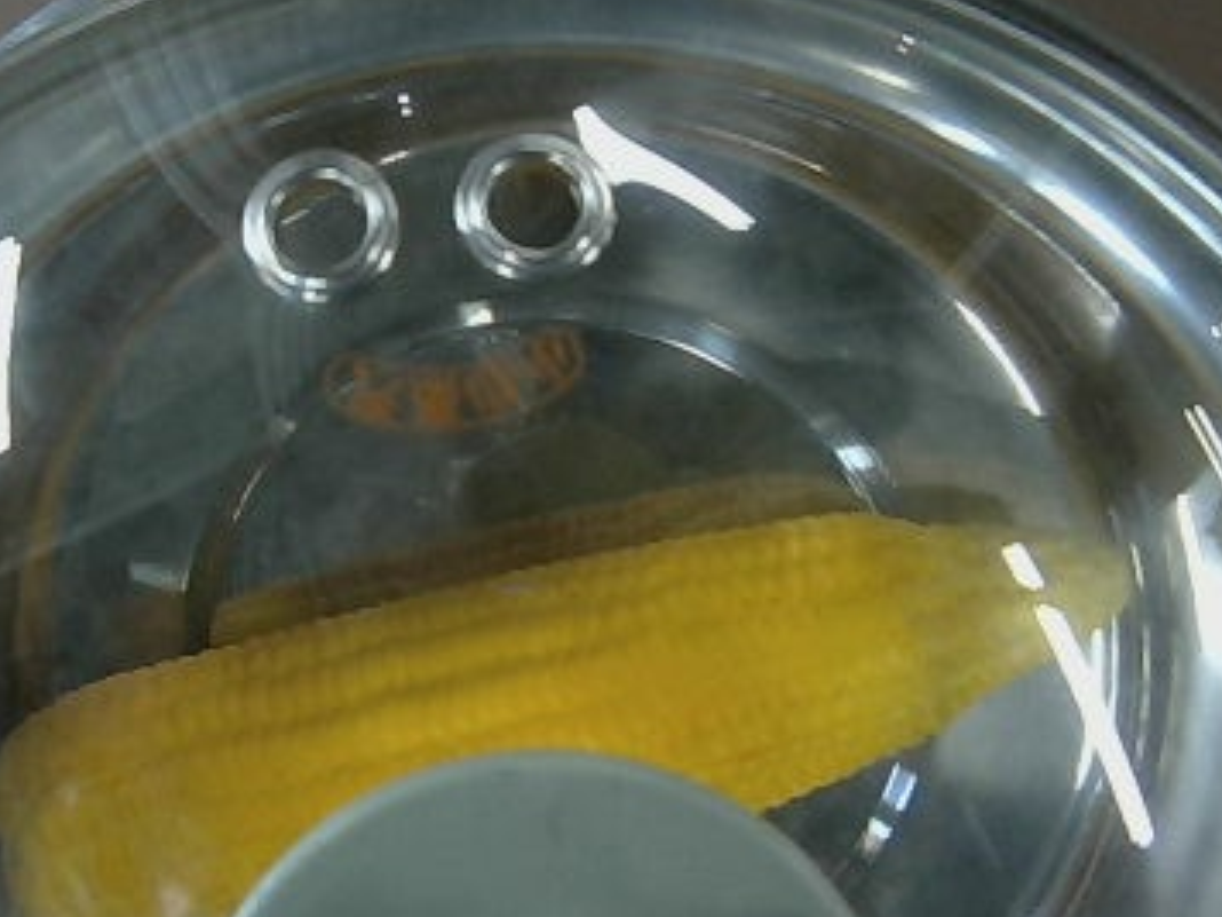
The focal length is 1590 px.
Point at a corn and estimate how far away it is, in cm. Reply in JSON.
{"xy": [770, 657], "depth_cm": 23.3}
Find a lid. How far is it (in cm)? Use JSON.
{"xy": [907, 448], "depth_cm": 23.8}
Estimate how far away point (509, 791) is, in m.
0.152
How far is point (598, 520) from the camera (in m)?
0.247
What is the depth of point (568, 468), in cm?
24.7
